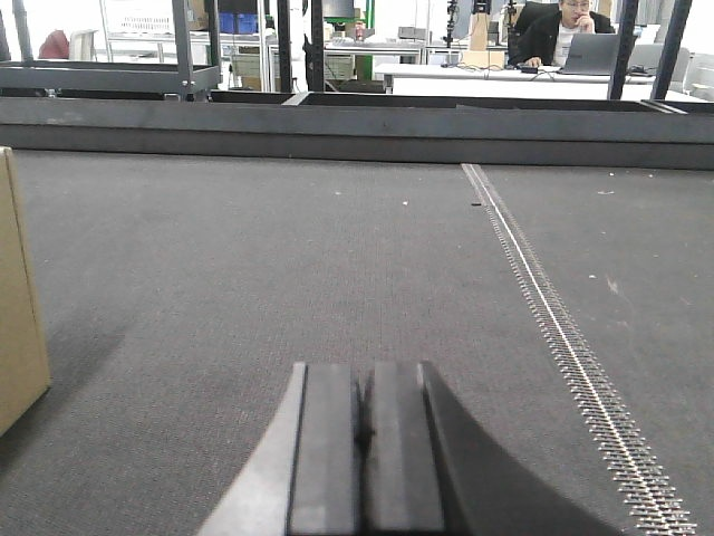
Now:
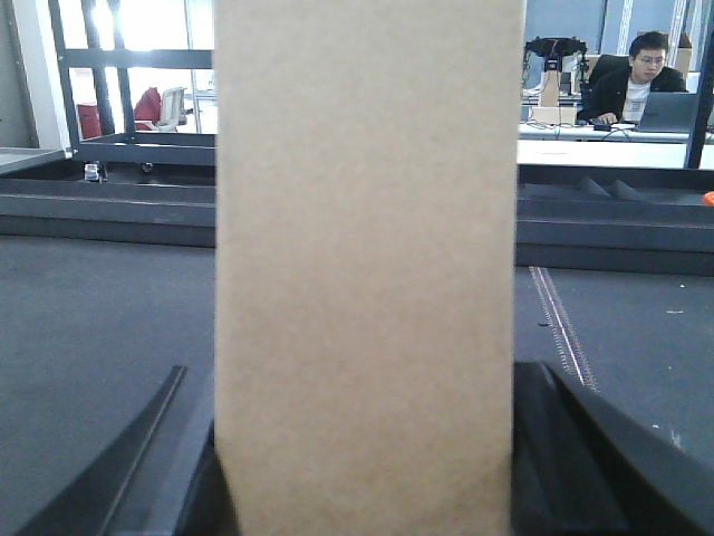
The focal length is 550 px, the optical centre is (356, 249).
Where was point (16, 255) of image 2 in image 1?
out of view
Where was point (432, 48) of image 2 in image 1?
out of view
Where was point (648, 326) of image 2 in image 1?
[580, 203]
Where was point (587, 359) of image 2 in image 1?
[521, 228]
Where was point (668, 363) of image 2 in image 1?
[601, 229]
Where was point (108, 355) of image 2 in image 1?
out of view
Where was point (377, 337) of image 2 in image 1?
out of view
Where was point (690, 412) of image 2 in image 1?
[625, 264]
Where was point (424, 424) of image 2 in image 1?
out of view
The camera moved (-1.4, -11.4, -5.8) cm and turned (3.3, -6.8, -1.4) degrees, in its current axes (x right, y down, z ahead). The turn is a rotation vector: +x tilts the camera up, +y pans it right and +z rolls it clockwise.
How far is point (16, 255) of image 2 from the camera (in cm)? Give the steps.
Match in image 1: out of view, so can't triangulate
Depth by eye ≈ 99.8 cm
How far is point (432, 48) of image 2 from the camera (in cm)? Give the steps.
Match in image 1: out of view, so can't triangulate
Depth by eye ≈ 8.5 cm
